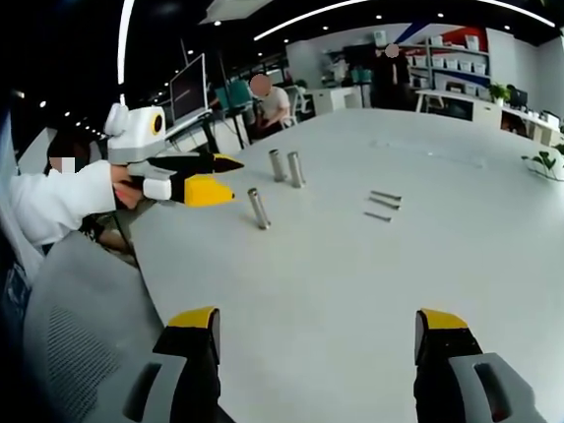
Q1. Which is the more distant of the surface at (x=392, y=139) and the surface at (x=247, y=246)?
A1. surface at (x=392, y=139)

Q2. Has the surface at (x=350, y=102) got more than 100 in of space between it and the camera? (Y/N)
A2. Y

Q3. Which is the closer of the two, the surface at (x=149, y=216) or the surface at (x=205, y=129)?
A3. surface at (x=149, y=216)

